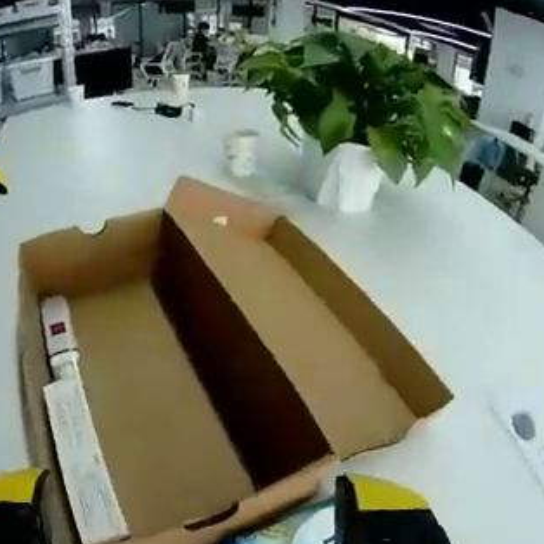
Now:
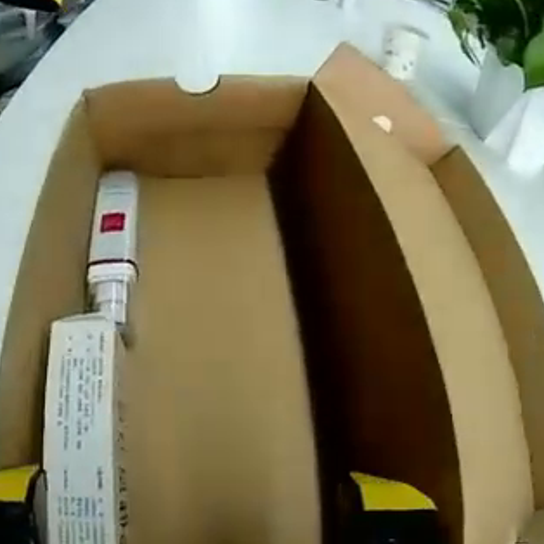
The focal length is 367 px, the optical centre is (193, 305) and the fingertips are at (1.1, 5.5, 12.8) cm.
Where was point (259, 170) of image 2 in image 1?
[144, 275]
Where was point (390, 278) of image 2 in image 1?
[242, 331]
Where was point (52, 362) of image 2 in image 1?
[50, 407]
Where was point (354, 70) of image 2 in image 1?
[192, 193]
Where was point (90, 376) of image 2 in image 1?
[75, 407]
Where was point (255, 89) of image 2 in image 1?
[130, 223]
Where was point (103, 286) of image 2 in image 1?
[62, 367]
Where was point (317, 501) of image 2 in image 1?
[237, 457]
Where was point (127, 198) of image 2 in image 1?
[62, 312]
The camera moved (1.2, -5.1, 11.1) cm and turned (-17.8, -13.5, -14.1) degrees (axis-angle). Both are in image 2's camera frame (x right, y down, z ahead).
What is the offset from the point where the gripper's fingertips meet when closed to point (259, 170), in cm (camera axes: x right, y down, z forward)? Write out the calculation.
In image 1: (144, 275)
Lens distortion: too large to triangulate
Depth ≈ 26.9 cm
Right of the camera ≈ 5.1 cm
Down from the camera ≈ -10.5 cm
From the fingertips = (right, down, depth) − fingertips = (5.1, -10.5, 26.9) − (1.1, 5.5, 12.8) = (4.0, -16.0, 14.1) cm
Would the fingertips close on that exact spot? no
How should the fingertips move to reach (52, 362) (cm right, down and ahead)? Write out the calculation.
In image 1: (50, 407)
Lens distortion: significant, but it mostly cancels in the depth
Corrected for the turn = (50, 407) rotated by (17.8, 13.5, 14.1) degrees = (140, 264)
Parallax in y = 264 − 362 = -98 px
Pixels from centre = 264 − 305 = -41 px
Depth = (focal length × move down − pixels from centre × move ahead) ÷ parallax = (367 × (-5.1) − (-41) × 11.1) ÷ (-98) = (-1871.7 − (-455.1)) ÷ (-98) = -1416.6 ÷ (-98) = 14.5 cm
Right of the camera ≈ -5.9 cm
Down from the camera ≈ 2.4 cm
From the fingertips = (right, down, depth) − fingertips = (-5.9, 2.4, 14.5) − (1.1, 5.5, 12.8) = (-7.0, -3.1, 1.7) cm
Would the fingertips close on that exact spot? no
